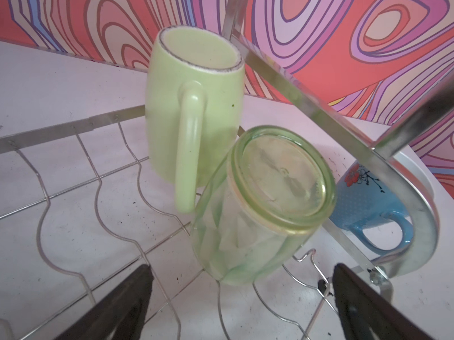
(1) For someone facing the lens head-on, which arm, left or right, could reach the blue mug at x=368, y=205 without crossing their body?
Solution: left
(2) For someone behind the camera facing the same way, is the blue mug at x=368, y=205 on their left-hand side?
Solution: no
